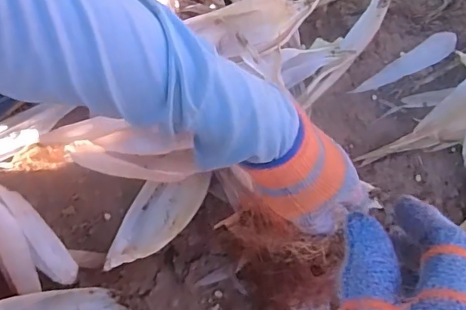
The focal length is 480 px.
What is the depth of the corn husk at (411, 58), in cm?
73.3
